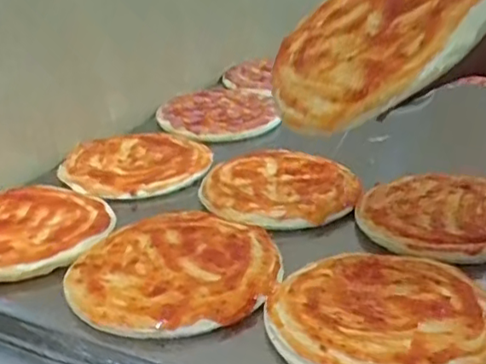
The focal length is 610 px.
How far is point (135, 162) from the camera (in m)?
0.827
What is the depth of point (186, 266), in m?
0.589
